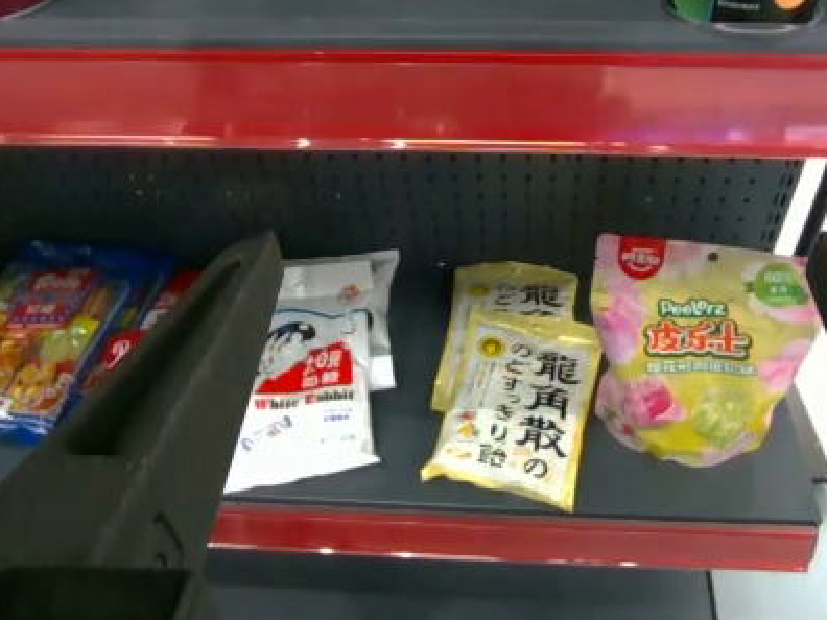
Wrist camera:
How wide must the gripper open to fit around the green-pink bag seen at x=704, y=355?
The green-pink bag seen at x=704, y=355: about 15 centimeters.
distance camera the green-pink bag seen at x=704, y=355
54 centimeters from the camera.
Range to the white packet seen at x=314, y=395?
Maybe 62 centimeters.
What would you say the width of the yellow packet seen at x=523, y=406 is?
About 12 centimeters across.
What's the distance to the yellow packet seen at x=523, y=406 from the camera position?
62 centimeters.
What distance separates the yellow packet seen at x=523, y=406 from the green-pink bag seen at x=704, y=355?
Roughly 17 centimeters in a straight line.
